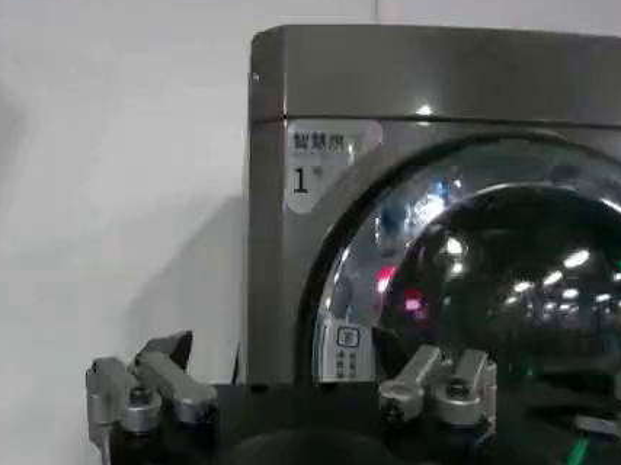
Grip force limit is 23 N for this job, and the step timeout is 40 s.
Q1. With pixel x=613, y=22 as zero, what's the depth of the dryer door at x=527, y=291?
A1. -1119 mm

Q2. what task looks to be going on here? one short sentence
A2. A robot with two grippers seems to be approaching a front-loading laundry machine, perhaps to open or load it.

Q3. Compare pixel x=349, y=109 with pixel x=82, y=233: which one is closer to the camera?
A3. pixel x=349, y=109

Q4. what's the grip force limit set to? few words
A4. 23 N

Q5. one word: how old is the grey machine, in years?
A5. Unknown

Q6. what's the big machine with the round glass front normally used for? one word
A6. Laundry

